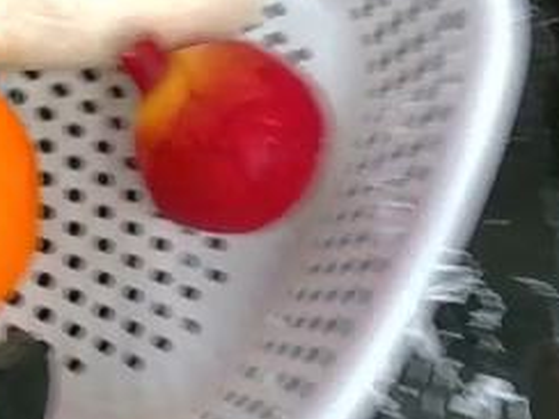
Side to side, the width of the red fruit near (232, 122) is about 6.0 centimetres.
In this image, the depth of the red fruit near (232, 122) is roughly 27.4 centimetres.
